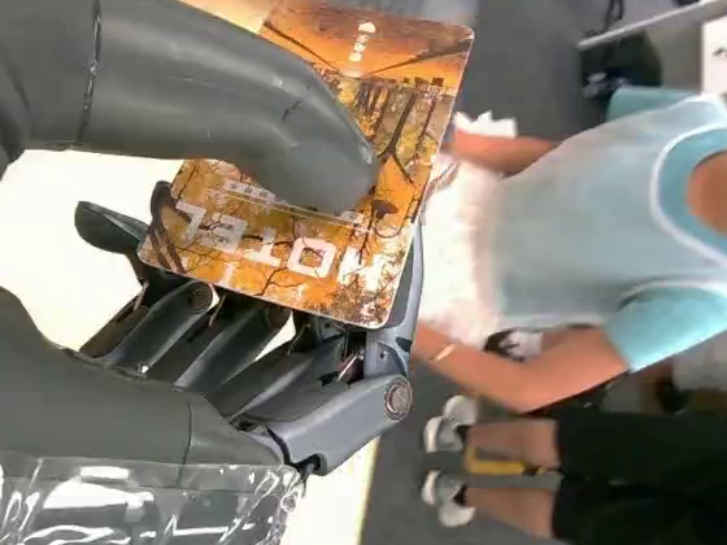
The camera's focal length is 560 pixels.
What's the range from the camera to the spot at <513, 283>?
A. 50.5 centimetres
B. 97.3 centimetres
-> B
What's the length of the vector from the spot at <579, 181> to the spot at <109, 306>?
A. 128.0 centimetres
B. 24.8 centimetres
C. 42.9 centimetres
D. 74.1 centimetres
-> D
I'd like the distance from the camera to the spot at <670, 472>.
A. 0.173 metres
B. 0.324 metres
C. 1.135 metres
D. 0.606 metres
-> C
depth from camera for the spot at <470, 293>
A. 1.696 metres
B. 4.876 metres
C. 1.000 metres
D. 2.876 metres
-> C
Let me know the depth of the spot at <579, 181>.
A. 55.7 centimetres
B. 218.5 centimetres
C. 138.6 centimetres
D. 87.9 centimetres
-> D
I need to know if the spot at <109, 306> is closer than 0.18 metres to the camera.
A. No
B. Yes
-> A
